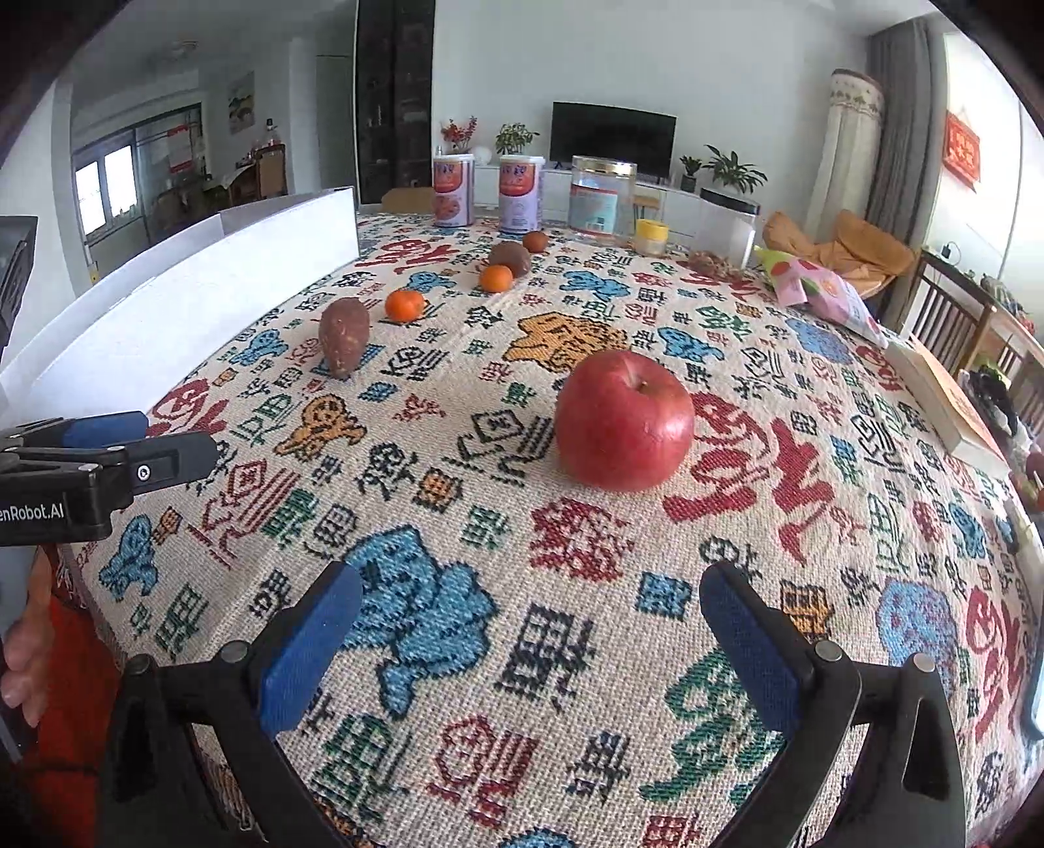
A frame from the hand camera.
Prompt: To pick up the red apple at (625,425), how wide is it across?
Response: Around 6.2 centimetres, I'd say.

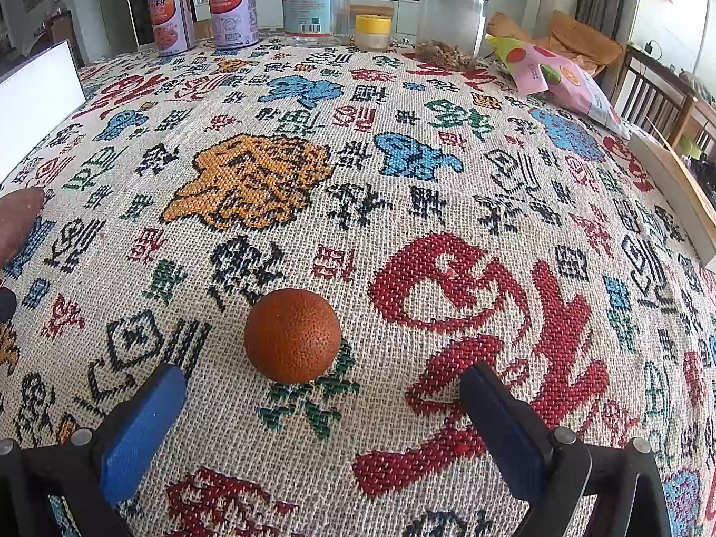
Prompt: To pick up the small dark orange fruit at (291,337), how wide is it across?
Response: Around 3.1 centimetres, I'd say.

